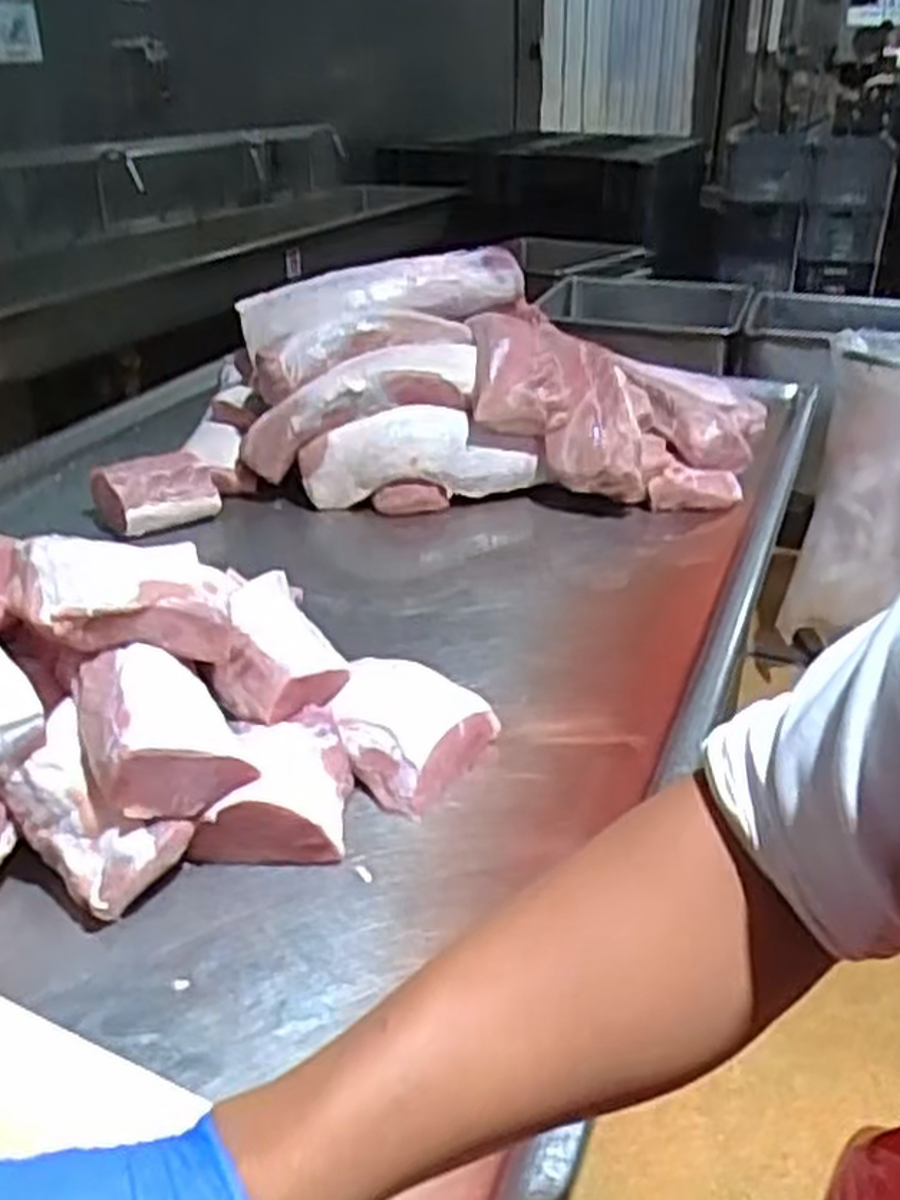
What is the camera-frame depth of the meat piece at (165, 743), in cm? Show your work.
Edges: (97, 654), (195, 817)
Actual size across the view ≈ 15.1 cm
Apparent size = sqrt((195 - 97)^2 + (817 - 654)^2) = 190 px
Focal length ≈ 1030 px
Distance = focal length * actual size / apparent size = 1030 * 15.1 / 190 = 81.9 cm
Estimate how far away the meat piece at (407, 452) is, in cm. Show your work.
Edges: (298, 465), (536, 447)
Actual size across the view ≈ 33.9 cm
Apparent size = sqrt((536 - 298)^2 + (465 - 447)^2) = 239 px
Distance = focal length * actual size / apparent size = 1030 * 33.9 / 239 = 146.1 cm
